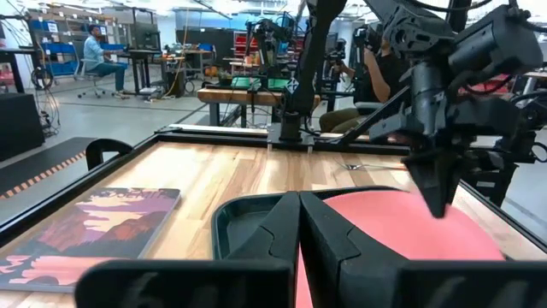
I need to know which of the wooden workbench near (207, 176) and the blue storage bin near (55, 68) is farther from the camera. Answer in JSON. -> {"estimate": "blue storage bin"}
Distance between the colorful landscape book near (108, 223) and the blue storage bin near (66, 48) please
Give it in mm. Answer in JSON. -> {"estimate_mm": 5501}
